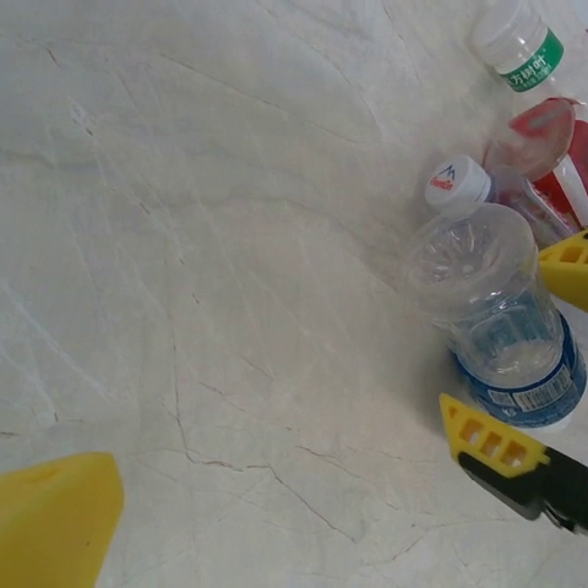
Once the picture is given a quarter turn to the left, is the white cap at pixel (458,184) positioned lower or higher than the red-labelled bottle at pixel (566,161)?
lower
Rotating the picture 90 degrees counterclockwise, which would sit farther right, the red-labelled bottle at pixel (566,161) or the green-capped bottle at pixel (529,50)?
the red-labelled bottle
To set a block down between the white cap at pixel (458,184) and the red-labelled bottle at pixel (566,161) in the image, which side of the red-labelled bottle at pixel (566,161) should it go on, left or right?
left
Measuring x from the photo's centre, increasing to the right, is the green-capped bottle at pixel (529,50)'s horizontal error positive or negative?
positive
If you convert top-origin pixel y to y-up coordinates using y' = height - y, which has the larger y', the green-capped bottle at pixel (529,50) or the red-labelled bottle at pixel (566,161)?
the green-capped bottle
